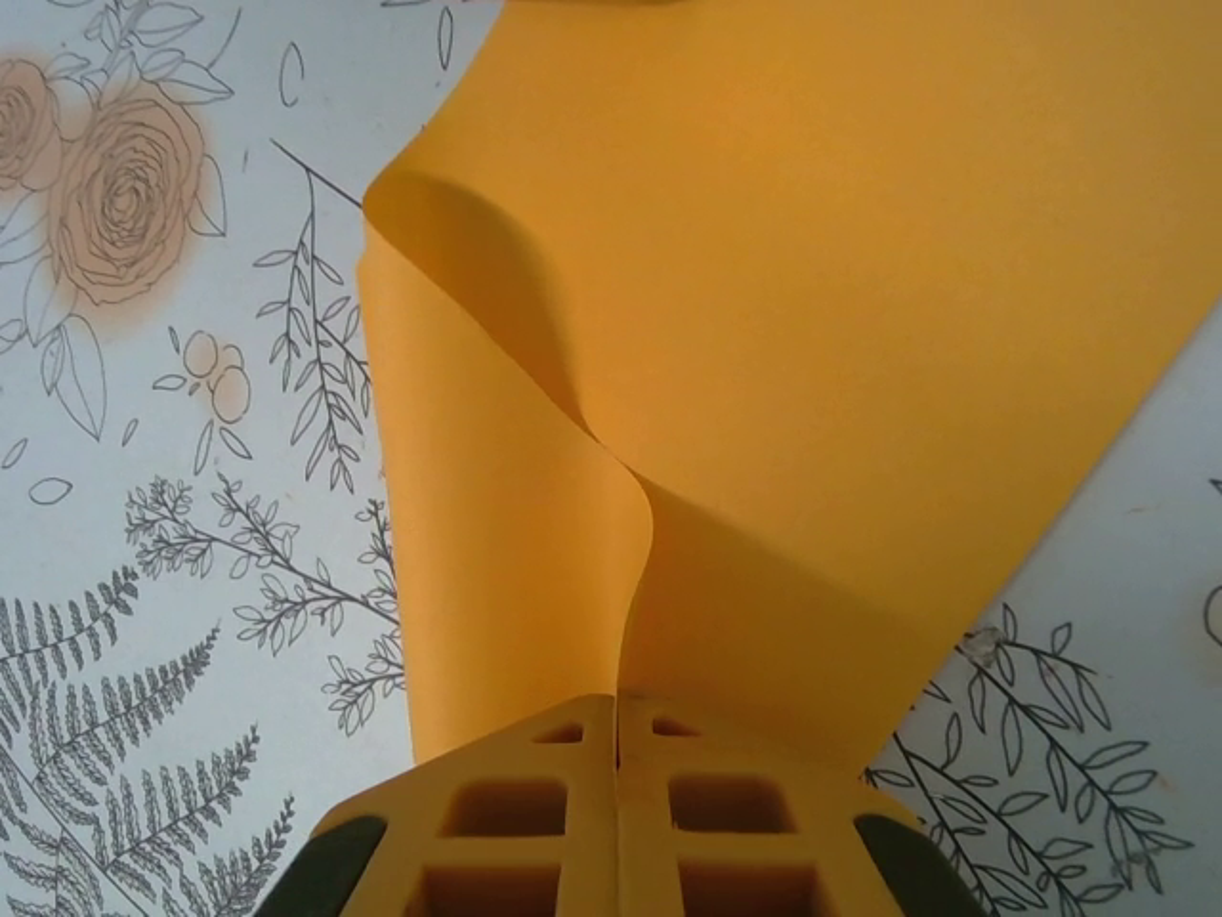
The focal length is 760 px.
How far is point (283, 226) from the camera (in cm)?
12.4
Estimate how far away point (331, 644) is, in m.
0.116
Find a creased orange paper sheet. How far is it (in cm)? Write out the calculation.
Pixel: (770, 304)
Opposite edges: (375, 383), (1154, 383)
Size in pixels = 1154 - 375 = 779 px
Physical size: about 9.7 cm
Depth = focal length * physical size / size in pixels = 760 * 9.7 / 779 = 9.5 cm
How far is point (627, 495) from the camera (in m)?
0.096
